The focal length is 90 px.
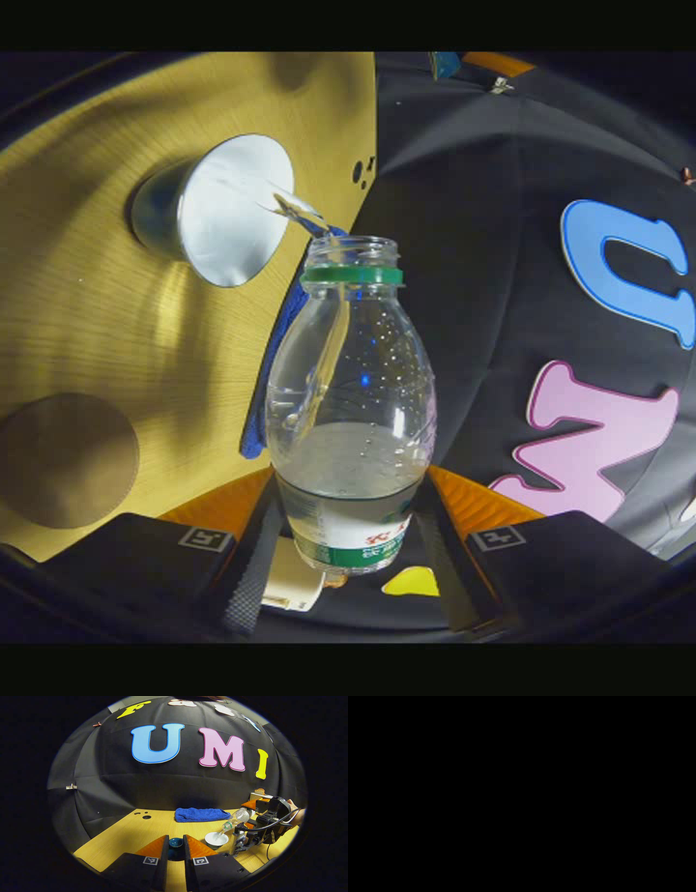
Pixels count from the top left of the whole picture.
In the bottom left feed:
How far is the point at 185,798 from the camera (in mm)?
560

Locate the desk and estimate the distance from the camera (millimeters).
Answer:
(130, 832), 318 millimeters

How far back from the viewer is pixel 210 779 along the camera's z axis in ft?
1.634

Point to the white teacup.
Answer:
(218, 841)

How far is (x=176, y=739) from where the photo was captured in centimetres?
40.0

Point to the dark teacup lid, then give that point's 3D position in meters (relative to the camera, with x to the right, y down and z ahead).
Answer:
(176, 844), at (0.003, 0.085, 0.115)

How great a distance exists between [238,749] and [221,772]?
0.861 ft

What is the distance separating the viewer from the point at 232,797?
1.759 feet

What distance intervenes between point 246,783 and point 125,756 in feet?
2.855

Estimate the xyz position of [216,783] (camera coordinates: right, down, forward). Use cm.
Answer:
(26.9, -9.0, 50.6)

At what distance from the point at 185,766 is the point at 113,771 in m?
0.473

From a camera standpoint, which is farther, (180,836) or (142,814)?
(142,814)

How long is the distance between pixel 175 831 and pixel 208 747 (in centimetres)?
54.5

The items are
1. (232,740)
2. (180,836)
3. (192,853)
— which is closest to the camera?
(192,853)

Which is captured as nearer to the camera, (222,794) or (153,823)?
(153,823)

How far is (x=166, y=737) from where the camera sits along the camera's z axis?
15.45 inches

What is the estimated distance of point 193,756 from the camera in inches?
17.54

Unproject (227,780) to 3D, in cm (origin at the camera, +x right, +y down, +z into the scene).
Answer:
(35.0, -11.5, 49.1)

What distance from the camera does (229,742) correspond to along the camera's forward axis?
0.383m

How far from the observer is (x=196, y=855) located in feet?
0.249
